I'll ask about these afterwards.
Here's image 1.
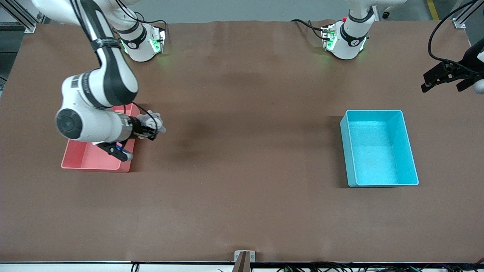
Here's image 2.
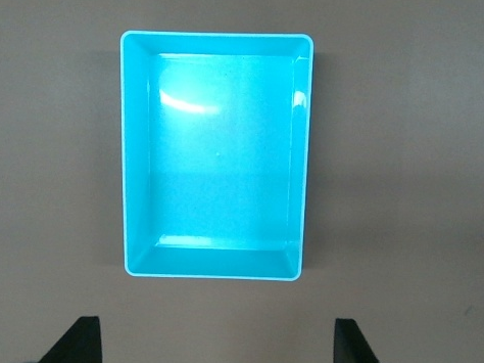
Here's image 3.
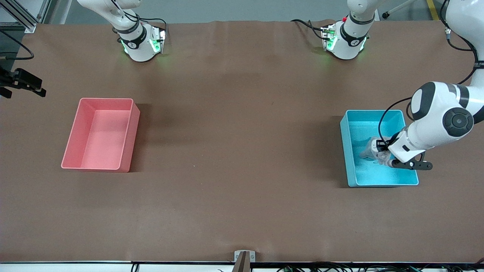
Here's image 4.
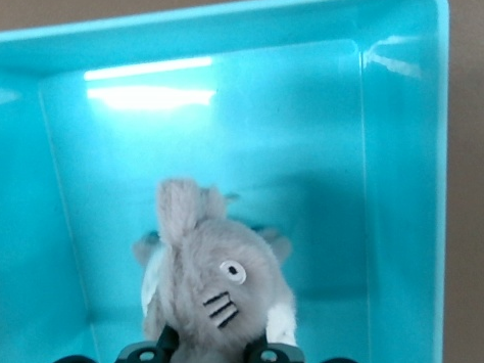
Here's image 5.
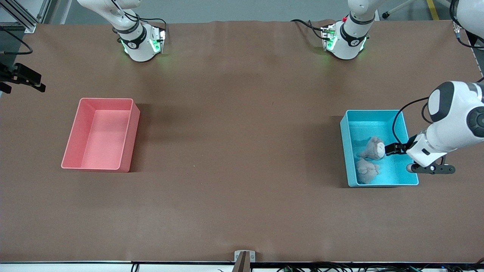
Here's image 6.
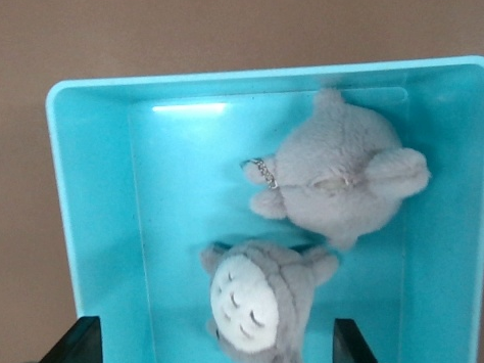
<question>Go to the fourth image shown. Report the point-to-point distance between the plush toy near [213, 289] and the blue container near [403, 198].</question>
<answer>13.9 cm</answer>
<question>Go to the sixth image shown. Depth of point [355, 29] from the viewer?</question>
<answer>29.6 cm</answer>
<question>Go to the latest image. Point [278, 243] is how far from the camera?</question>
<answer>33.2 cm</answer>
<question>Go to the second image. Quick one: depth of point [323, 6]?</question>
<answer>58.7 cm</answer>
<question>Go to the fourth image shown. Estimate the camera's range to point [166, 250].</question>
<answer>14.1 cm</answer>
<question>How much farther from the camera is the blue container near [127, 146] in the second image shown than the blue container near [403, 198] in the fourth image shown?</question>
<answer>30.7 cm</answer>
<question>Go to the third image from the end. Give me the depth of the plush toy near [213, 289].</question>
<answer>12.9 cm</answer>
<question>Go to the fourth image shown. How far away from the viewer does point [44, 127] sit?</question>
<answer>27.6 cm</answer>
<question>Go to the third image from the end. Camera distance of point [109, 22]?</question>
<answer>17.3 cm</answer>
